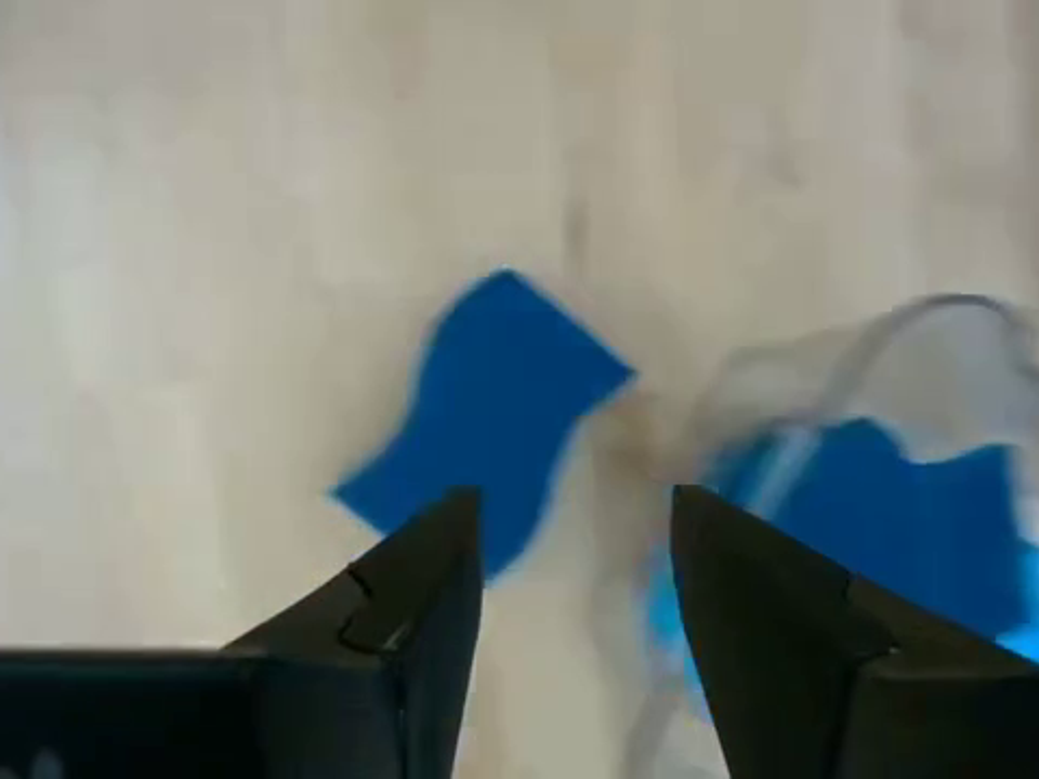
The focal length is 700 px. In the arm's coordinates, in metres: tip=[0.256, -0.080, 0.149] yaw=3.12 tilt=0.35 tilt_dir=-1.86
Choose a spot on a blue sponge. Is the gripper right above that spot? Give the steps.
Blue sponge: pixel (518, 375)
Where the gripper would land: (506, 444)
Gap right in the picture ≈ 0.004 m
Gap up in the picture ≈ 0.025 m
Picture right, in the arm's axes = (cos(yaw), sin(yaw)) = (cos(3.12), sin(3.12)) = (-1.000, 0.022)
Picture up, in the arm's axes = (-sin(yaw), cos(yaw)) = (-0.022, -1.000)
Move = gap right · picture right + gap up · picture up = 0.004 · (-1.000, 0.022) + 0.025 · (-0.022, -1.000) = (-0.005, -0.025) m
Goal = tip + move = (0.256, -0.080) + (-0.005, -0.025) = (0.251, -0.105) m
Distance to move = √((-0.005)² + (-0.025)²) = 0.025 m
Lined up (within 0.02 m)? 0.025 ≥ 0.02, so no
